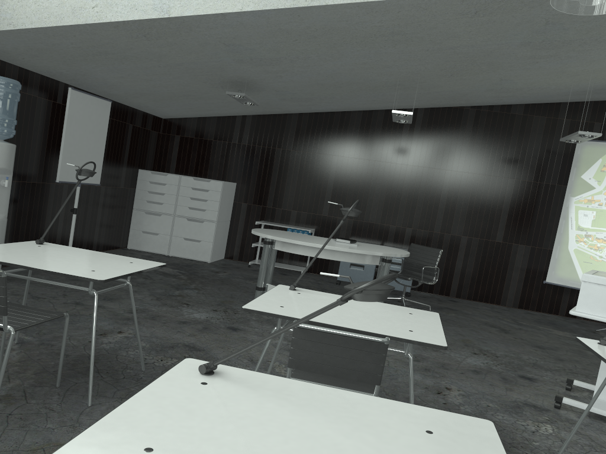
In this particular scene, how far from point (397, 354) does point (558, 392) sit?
120cm

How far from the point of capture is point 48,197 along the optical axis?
5790 mm

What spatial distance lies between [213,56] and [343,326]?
3.36m

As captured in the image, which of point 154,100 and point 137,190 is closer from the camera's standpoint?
point 154,100

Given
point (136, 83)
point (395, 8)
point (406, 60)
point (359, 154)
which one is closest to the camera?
point (395, 8)

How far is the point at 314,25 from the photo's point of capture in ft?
13.1

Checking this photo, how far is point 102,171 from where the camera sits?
6726 mm

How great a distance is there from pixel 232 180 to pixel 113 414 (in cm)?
685

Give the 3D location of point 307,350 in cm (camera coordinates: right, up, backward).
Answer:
(2, -49, -210)

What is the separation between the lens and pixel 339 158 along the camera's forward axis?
7.60 m

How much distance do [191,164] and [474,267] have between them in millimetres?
4425

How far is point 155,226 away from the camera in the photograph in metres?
7.53

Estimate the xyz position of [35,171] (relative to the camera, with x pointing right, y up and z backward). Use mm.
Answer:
(-2809, 580, -5505)

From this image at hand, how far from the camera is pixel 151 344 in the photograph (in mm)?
3643

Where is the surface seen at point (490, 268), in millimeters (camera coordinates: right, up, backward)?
(2602, -580, -7290)

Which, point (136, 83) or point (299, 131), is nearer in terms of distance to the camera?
point (136, 83)

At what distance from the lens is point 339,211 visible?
7.63 m

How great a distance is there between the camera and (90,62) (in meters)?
4.93

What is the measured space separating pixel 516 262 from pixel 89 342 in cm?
574

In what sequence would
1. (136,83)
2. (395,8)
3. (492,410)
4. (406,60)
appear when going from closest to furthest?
(492,410) → (395,8) → (406,60) → (136,83)

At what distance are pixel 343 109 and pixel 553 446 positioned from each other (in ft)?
17.8

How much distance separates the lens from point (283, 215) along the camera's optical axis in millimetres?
7786

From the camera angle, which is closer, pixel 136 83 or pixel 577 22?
pixel 577 22
